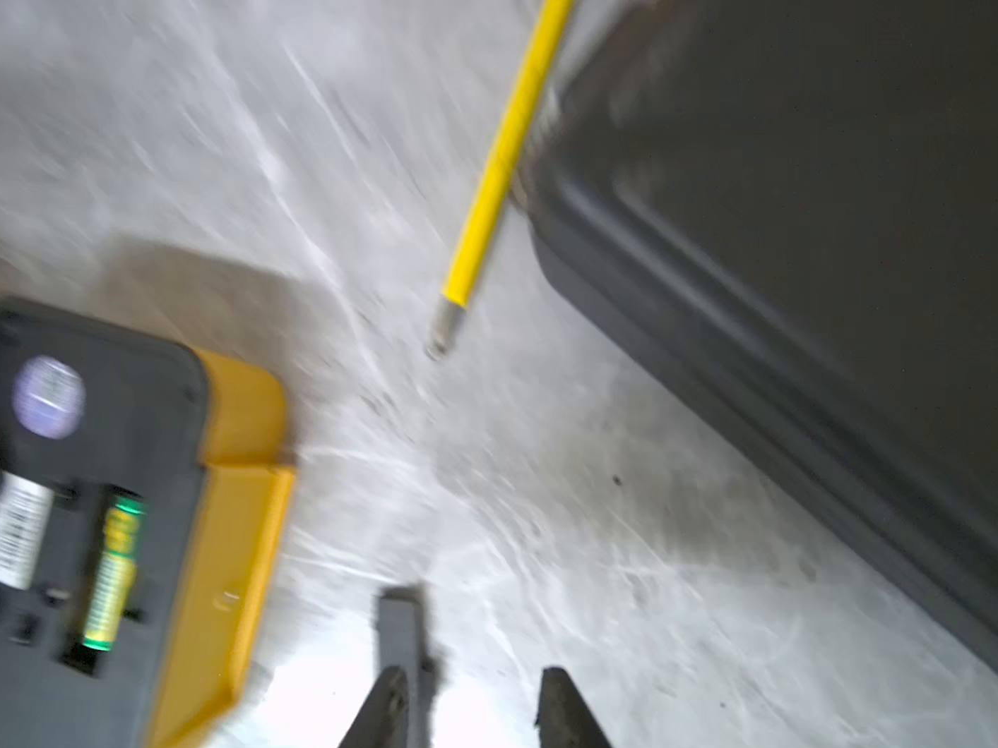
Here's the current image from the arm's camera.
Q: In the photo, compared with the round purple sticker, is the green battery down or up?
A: Down.
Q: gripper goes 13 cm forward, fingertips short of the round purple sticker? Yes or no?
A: No.
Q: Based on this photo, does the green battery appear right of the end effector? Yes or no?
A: No.
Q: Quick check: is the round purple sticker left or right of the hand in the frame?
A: Left.
